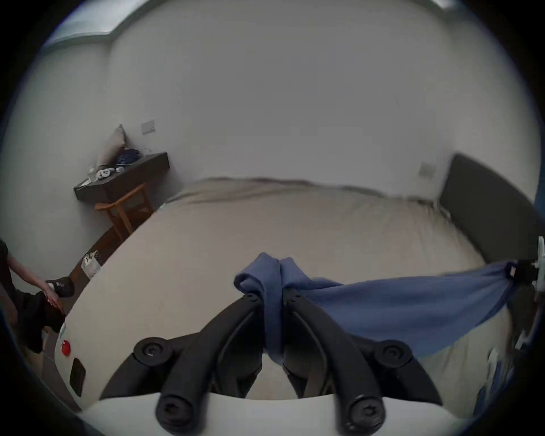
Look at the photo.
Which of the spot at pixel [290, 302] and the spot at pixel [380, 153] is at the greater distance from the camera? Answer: spot at pixel [380, 153]
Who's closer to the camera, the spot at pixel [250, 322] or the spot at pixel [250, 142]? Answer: spot at pixel [250, 322]
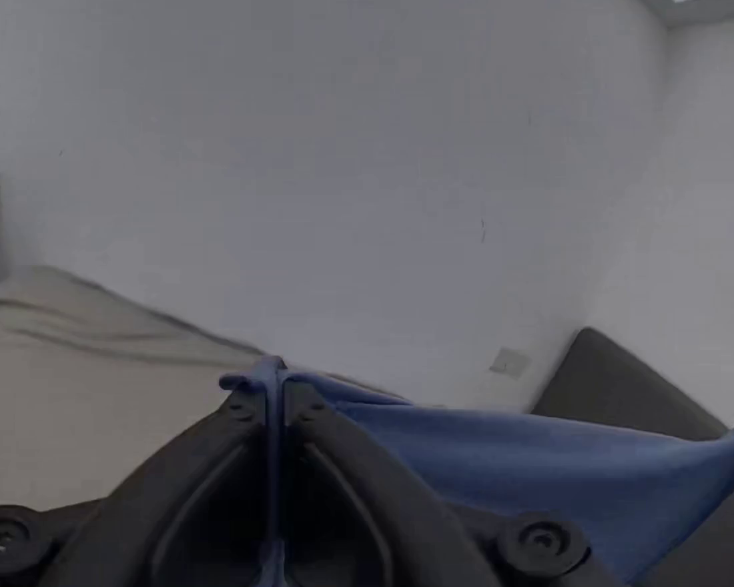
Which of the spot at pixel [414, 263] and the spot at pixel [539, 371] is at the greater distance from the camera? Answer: spot at pixel [539, 371]
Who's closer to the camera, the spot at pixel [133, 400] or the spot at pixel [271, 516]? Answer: spot at pixel [271, 516]
